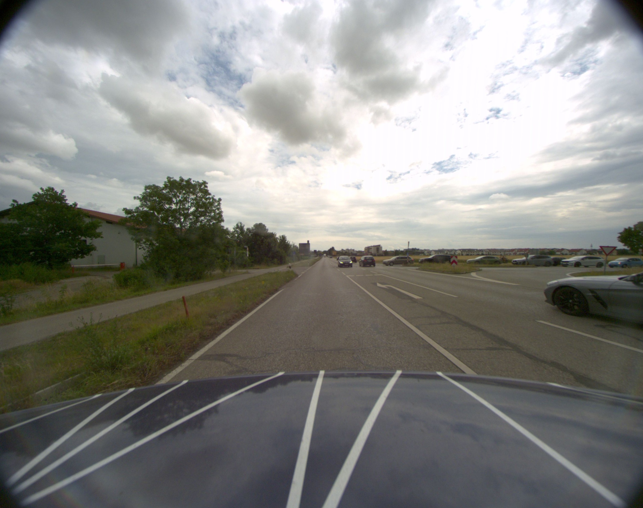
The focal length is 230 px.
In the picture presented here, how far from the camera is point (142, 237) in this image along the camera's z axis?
18.5m

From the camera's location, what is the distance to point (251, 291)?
1033 cm

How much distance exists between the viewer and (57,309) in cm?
842

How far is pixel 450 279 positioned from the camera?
1444 cm

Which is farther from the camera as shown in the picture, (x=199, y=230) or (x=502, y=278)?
(x=199, y=230)

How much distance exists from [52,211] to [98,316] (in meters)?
25.6

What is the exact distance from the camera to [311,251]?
54.0 meters

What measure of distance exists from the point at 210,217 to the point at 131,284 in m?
7.44

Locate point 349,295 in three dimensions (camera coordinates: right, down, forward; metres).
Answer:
(1.20, 1.79, 9.69)

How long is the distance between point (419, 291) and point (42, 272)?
2811 centimetres

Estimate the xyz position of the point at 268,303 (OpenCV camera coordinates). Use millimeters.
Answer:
(-1991, 1862, 8472)

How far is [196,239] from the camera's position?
1865 cm

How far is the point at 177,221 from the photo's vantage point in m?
18.9

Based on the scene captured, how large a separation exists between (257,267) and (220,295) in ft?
80.5

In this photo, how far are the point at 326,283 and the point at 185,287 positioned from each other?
344 inches

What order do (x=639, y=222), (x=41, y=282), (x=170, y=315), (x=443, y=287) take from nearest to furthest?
1. (x=170, y=315)
2. (x=443, y=287)
3. (x=41, y=282)
4. (x=639, y=222)

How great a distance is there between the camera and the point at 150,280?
552 inches

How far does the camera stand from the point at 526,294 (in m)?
8.60

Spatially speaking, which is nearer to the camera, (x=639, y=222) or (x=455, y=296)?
(x=455, y=296)

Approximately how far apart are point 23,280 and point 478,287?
3024 cm

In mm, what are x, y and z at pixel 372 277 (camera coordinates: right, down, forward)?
(3894, 1783, 17220)

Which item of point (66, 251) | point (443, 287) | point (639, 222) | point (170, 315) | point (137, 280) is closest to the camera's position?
point (170, 315)

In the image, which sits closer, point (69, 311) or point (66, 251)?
point (69, 311)
